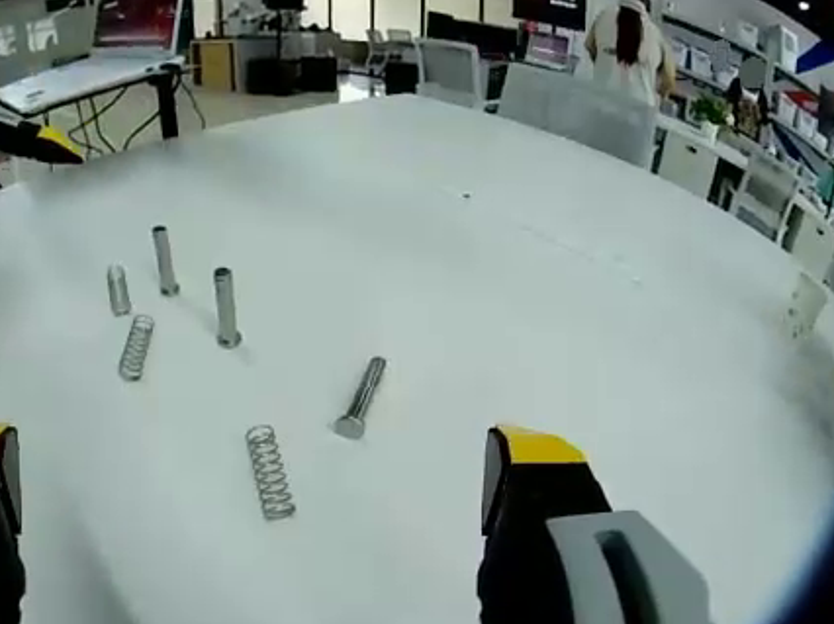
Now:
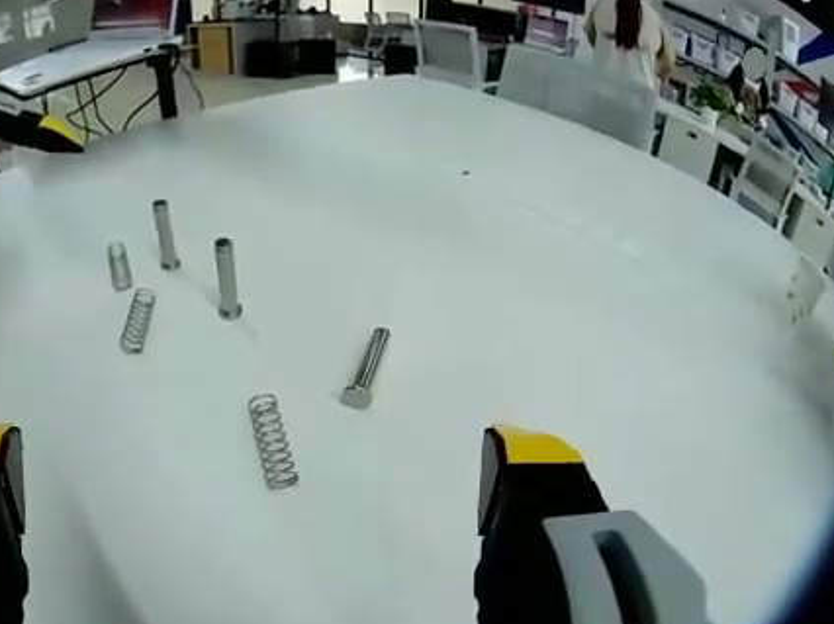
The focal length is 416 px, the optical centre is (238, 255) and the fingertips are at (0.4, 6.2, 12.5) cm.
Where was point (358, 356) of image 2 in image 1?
[354, 385]
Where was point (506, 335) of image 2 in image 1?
[502, 360]
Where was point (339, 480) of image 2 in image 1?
[335, 509]
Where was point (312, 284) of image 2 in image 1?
[310, 311]
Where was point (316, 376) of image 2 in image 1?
[311, 405]
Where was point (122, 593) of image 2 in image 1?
[121, 607]
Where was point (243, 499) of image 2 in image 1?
[240, 528]
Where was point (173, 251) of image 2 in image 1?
[172, 276]
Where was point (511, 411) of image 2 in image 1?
[513, 419]
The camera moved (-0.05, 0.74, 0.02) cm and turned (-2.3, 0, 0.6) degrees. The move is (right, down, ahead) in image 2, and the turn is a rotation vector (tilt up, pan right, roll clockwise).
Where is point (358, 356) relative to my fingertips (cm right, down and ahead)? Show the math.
In image 1: (354, 385)
Lens distortion: too large to triangulate
Depth ≈ 24.5 cm
Right of the camera ≈ 7.4 cm
Down from the camera ≈ 6.3 cm
From the fingertips = (right, down, depth) - fingertips = (7.4, 6.3, 24.5) - (0.4, 6.2, 12.5) = (7.0, 0.1, 12.0) cm
Between the fingers? no
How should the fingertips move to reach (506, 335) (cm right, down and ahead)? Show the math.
In image 1: (502, 360)
Lens distortion: too large to triangulate
Depth ≈ 24.1 cm
Right of the camera ≈ 18.5 cm
Down from the camera ≈ 5.6 cm
From the fingertips = (right, down, depth) - fingertips = (18.5, 5.6, 24.1) - (0.4, 6.2, 12.5) = (18.1, -0.6, 11.6) cm
Between the fingers? no
